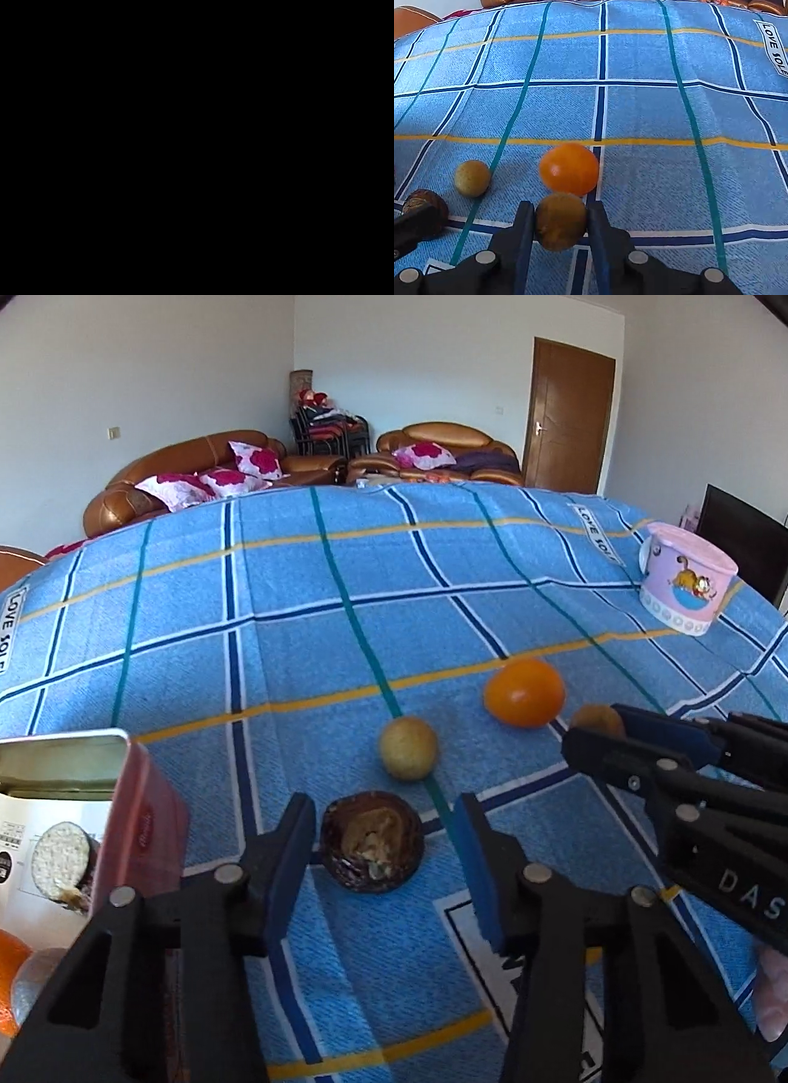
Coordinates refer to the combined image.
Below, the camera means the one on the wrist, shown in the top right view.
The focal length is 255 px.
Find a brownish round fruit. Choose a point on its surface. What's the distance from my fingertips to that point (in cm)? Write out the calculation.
Where the fingertips would meet: pixel (560, 213), depth ≈ 12.9 cm
Brownish round fruit: pixel (561, 221), depth ≈ 10.8 cm
Ahead = object depth - fingertip depth = 10.8 - 12.9 = -2.1 cm
Right of the fingertips ≈ 0.0 cm
Down from the fingertips ≈ -0.2 cm
Total distance = √(ahead² + right² + down²) = √((-2.1)² + 0.0² + (-0.2)²) = 2.1 cm
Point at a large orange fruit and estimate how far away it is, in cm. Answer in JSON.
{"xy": [569, 168], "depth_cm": 15.1}
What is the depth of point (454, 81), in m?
0.291
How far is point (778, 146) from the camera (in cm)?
15.7
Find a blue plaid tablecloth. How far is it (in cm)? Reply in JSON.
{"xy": [639, 106], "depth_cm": 21.4}
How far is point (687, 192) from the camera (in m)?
0.146
